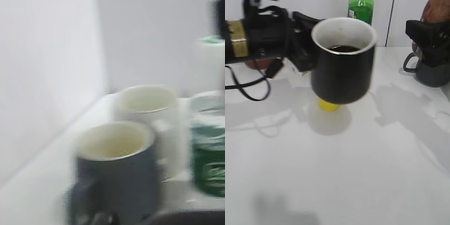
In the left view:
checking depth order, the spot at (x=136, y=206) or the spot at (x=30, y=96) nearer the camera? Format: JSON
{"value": "spot at (x=136, y=206)"}
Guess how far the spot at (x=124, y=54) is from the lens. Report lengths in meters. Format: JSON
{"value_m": 0.749}
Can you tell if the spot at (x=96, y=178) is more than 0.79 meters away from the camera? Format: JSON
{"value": false}
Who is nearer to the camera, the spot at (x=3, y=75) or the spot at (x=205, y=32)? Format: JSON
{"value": "spot at (x=3, y=75)"}
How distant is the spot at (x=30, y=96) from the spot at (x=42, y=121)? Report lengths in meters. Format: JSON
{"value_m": 0.046}
